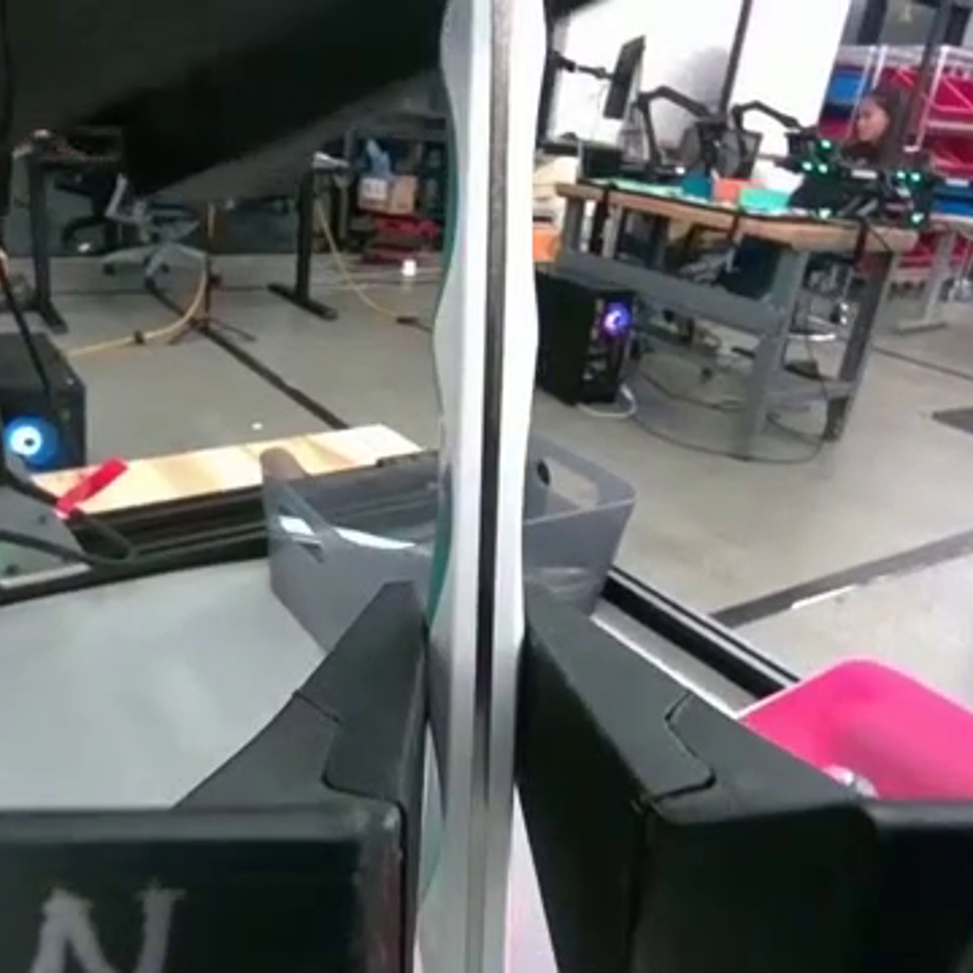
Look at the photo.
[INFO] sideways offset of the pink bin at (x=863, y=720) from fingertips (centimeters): 19.8 to the right
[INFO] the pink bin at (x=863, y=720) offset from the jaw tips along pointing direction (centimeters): 23.3
